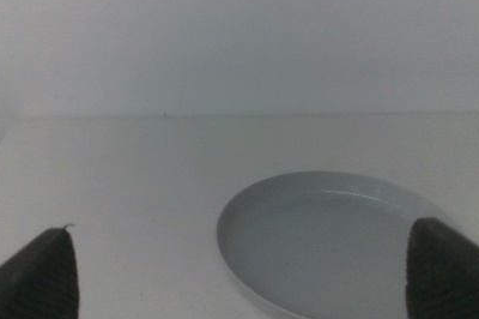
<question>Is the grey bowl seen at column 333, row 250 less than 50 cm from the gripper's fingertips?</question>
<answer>yep</answer>
